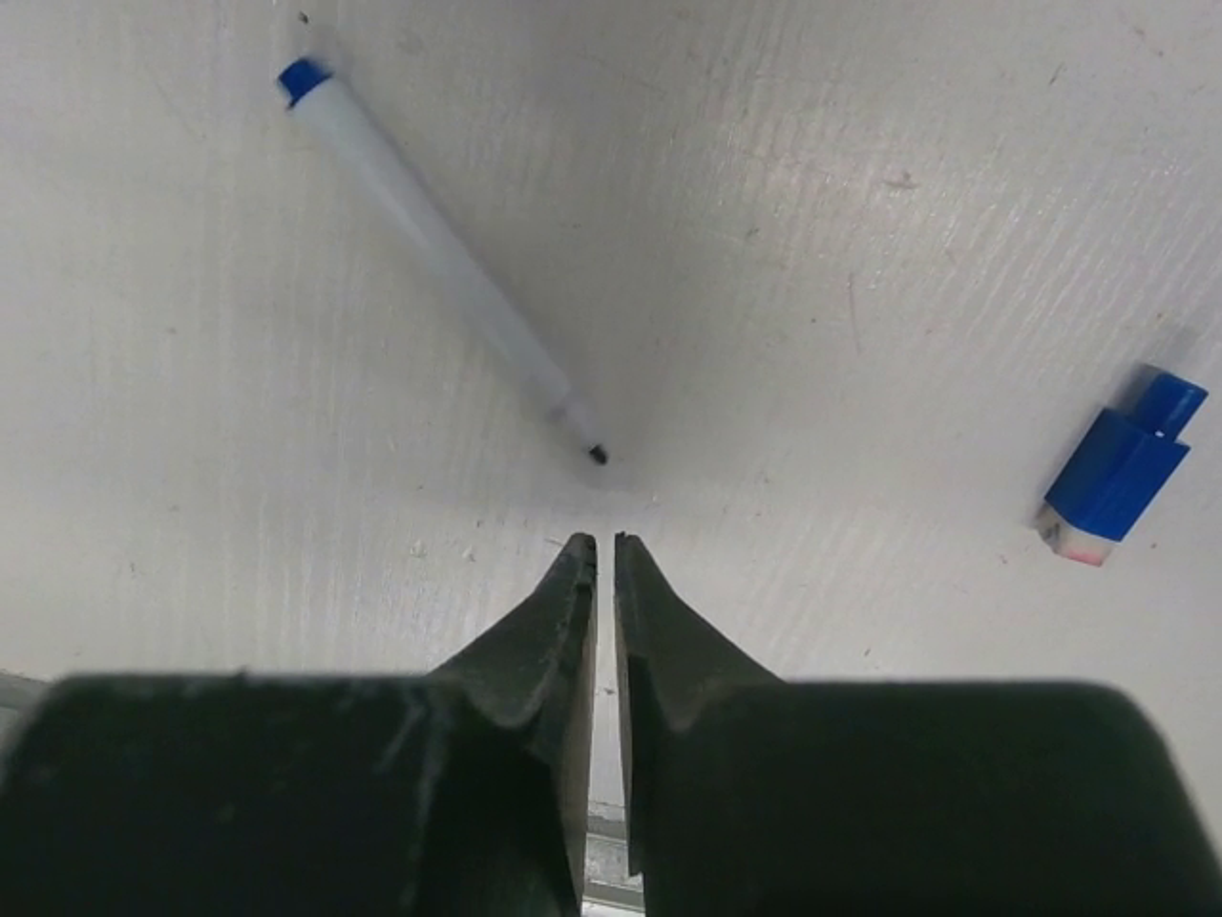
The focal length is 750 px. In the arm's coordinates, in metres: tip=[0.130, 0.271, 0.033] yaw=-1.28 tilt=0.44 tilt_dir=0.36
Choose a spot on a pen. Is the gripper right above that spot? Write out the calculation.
Pen: at (325, 104)
Going straight down, the gripper lands at: (609, 514)
Offset right in the image ≈ -0.049 m
Offset up in the image ≈ 0.081 m
Image right, in the arm's axes = (cos(yaw), sin(yaw)) = (cos(-1.28), sin(-1.28)) = (0.287, -0.958)
Image up, in the arm's axes = (-sin(yaw), cos(yaw)) = (0.958, 0.287)
Move = offset right × image right + offset up × image up = -0.049 × (0.287, -0.958) + 0.081 × (0.958, 0.287) = (0.064, 0.070) m
Goal = tip + move = (0.130, 0.271) + (0.064, 0.070) = (0.194, 0.341) m
Distance to move = √(0.064² + 0.070²) = 0.095 m
Lined up (within 0.02 m)? 0.095 ≥ 0.02, so no
